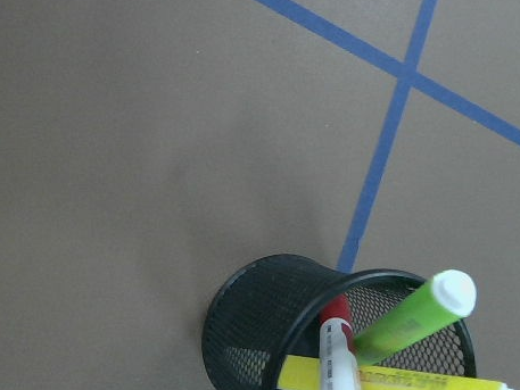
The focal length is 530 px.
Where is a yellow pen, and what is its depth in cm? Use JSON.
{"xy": [397, 383], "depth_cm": 18.9}
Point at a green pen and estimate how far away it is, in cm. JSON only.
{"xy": [413, 315], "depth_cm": 17.0}
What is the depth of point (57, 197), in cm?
23.2
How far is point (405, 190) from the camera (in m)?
0.307
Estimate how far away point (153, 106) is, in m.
0.250
